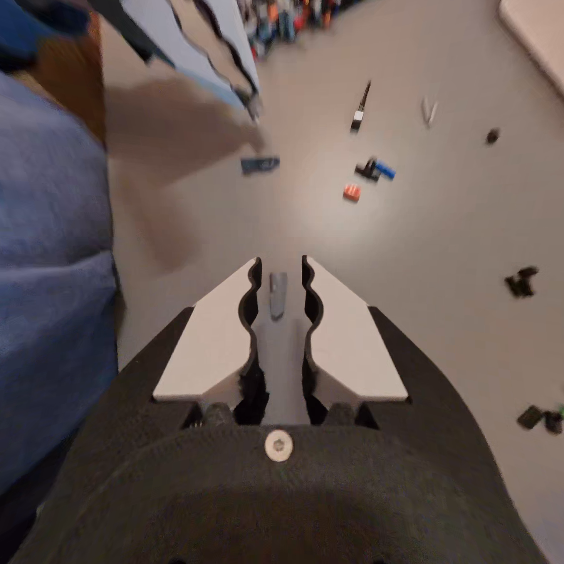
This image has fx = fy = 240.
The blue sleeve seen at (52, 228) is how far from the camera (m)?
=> 0.180 meters
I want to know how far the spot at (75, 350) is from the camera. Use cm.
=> 17.7 centimeters
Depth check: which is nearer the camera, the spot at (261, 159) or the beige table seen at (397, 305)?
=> the beige table seen at (397, 305)
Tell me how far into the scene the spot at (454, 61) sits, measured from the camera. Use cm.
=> 23.9 centimeters
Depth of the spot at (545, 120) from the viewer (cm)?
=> 21.4 centimeters
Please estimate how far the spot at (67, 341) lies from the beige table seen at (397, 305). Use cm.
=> 25.1 centimeters
